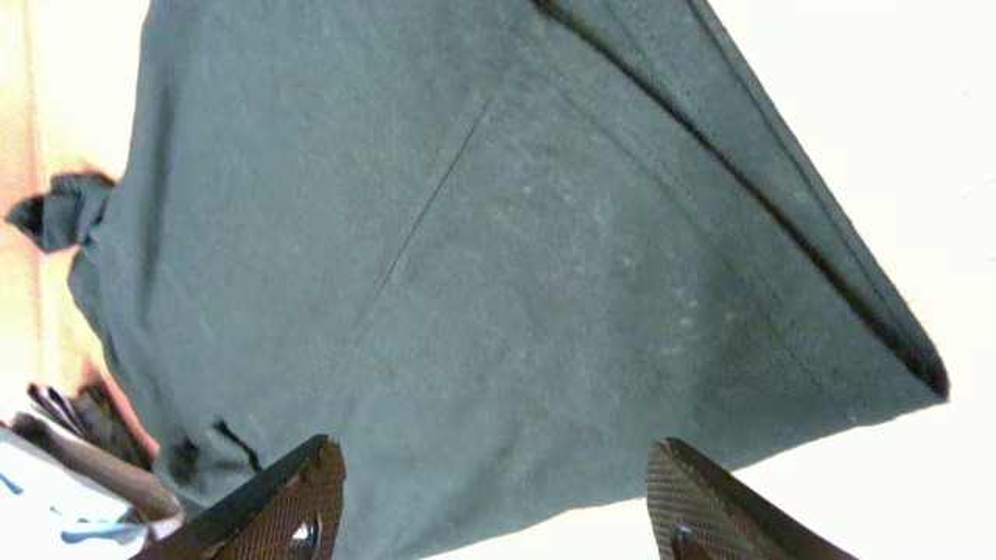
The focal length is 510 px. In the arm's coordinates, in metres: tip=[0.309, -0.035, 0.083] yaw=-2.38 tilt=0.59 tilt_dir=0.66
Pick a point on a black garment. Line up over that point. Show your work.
Black garment: pixel (475, 249)
Going straight down, the gripper lands at: (651, 298)
Error right in the image ≈ -0.073 m
Error up in the image ≈ 0.003 m
Image right, in the arm's axes = (cos(yaw), sin(yaw)) = (cos(-2.38), sin(-2.38)) = (-0.724, -0.690)
Image up, in the arm's axes = (-sin(yaw), cos(yaw)) = (0.690, -0.724)
Move = error right * image right + error up * image up = -0.073 * (-0.724, -0.690) + 0.003 * (0.690, -0.724) = (0.055, 0.048) m
Target = tip + move = (0.309, -0.035) + (0.055, 0.048) = (0.364, 0.013) m
Length of the move = sqrt(0.055^2 + 0.048^2) = 0.073 m
Lined up already (within 0.02 m)? 0.073 >= 0.02, so no
